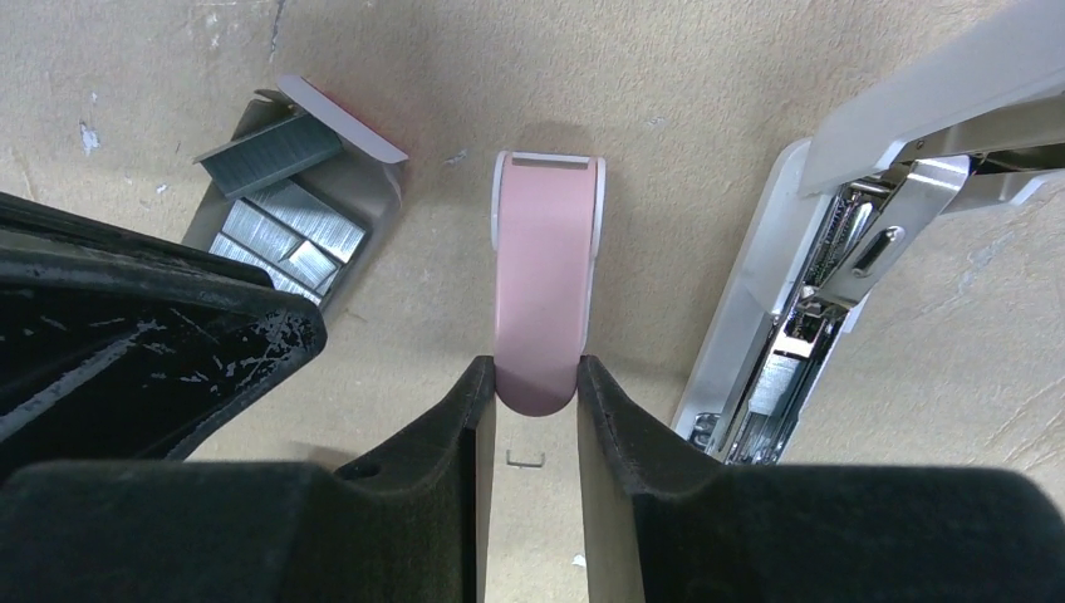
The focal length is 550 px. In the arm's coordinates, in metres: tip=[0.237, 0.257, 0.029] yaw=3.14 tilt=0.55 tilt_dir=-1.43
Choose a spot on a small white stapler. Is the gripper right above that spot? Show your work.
Small white stapler: pixel (945, 143)
Spot straight below the gripper: (544, 333)
Gap right in the picture ≈ 0.074 m
Gap up in the picture ≈ 0.061 m
Picture right, in the arm's axes = (cos(yaw), sin(yaw)) = (cos(3.14), sin(3.14)) = (-1.000, 0.002)
Picture up, in the arm's axes = (-sin(yaw), cos(yaw)) = (-0.002, -1.000)
Move = gap right × picture right + gap up × picture up = 0.074 × (-1.000, 0.002) + 0.061 × (-0.002, -1.000) = (-0.074, -0.061) m
Target = tip + move = (0.237, 0.257) + (-0.074, -0.061) = (0.163, 0.196) m
Length of the move = √((-0.074)² + (-0.061)²) = 0.096 m
Lined up (within 0.02 m)? 0.096 ≥ 0.02, so no
